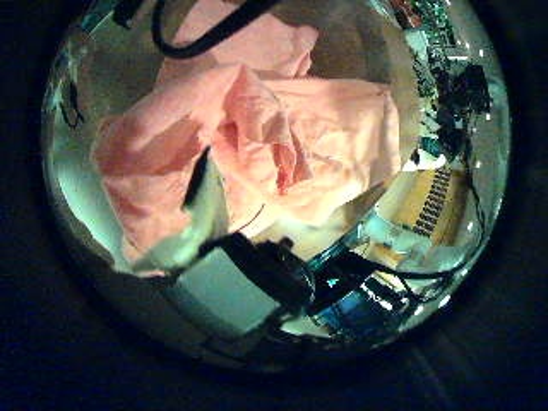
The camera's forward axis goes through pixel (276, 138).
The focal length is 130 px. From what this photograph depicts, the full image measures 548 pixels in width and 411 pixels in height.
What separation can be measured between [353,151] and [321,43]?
0.179 metres

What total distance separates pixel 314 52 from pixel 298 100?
8.9cm

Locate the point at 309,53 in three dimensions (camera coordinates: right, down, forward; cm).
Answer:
(4.2, -10.7, 14.2)

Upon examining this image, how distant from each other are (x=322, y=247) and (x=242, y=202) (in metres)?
0.259

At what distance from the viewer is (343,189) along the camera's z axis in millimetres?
140

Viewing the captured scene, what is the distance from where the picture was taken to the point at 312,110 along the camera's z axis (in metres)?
0.152

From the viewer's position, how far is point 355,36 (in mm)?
192

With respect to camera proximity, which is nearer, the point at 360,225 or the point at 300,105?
the point at 300,105

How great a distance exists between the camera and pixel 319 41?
0.529ft

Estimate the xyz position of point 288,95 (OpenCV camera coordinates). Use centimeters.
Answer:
(1.3, -4.6, 13.3)

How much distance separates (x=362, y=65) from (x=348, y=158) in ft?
0.607

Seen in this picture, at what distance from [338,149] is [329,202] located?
0.247 feet

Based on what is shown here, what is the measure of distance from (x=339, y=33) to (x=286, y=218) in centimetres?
32.6

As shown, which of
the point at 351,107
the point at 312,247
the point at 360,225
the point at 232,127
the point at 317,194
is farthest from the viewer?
the point at 360,225

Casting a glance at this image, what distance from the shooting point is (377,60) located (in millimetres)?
227

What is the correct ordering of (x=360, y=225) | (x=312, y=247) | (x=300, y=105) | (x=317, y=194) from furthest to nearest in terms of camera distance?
(x=360, y=225)
(x=312, y=247)
(x=300, y=105)
(x=317, y=194)

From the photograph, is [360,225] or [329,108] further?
[360,225]

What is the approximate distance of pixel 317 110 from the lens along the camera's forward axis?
6.10 inches

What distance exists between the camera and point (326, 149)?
0.513 ft

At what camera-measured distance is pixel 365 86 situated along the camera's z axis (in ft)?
0.618

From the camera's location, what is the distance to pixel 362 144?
206 mm

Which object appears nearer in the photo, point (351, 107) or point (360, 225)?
point (351, 107)

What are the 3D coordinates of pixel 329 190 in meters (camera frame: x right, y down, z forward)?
(0.058, 0.057, 0.128)
